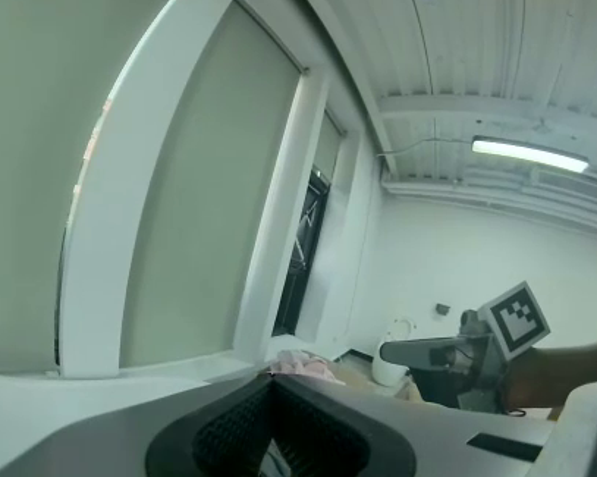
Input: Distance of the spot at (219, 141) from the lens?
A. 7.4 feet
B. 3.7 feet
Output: B
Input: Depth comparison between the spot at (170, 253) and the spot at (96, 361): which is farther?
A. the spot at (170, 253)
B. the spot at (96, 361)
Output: A
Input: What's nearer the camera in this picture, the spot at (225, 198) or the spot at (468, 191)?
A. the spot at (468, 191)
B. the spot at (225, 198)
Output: B
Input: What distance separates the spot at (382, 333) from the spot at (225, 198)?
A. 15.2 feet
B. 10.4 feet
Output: B
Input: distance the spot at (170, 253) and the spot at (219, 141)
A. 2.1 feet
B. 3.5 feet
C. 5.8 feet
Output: A
